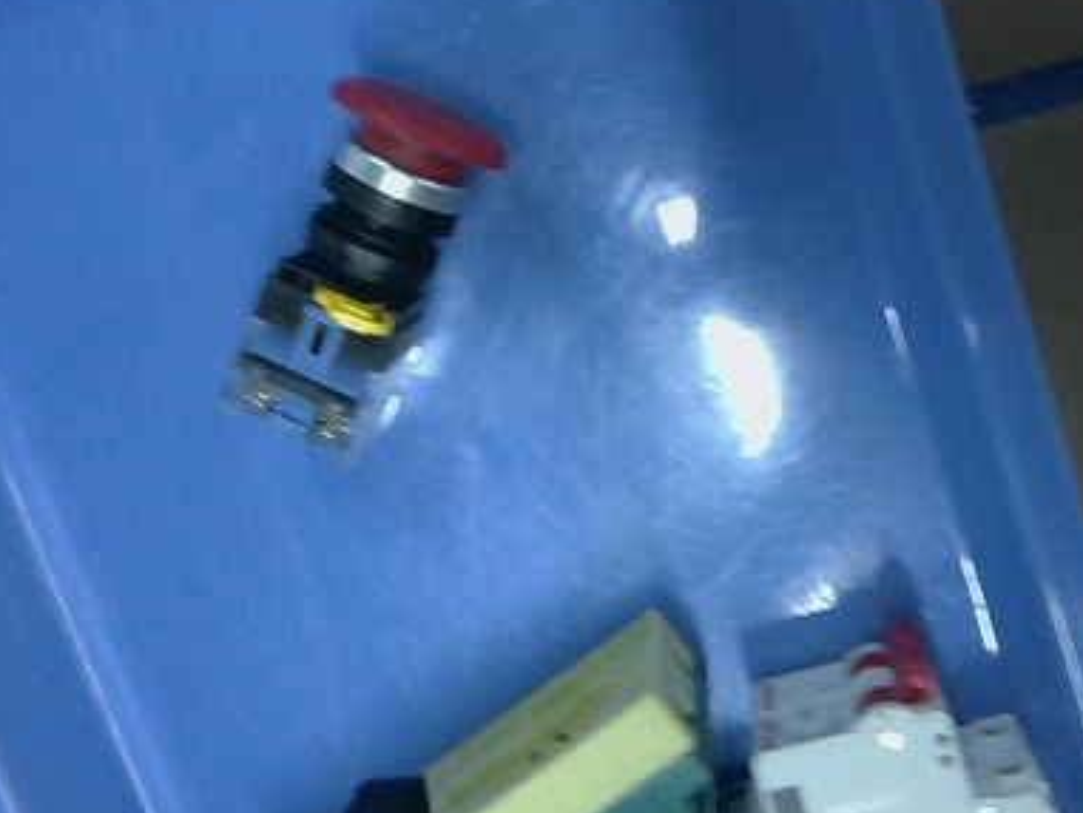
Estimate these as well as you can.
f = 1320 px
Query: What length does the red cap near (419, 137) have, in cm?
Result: The object referred to as the red cap near (419, 137) is roughly 3.2 cm long.
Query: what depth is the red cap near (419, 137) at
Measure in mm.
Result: The red cap near (419, 137) sits 264 mm from the camera.
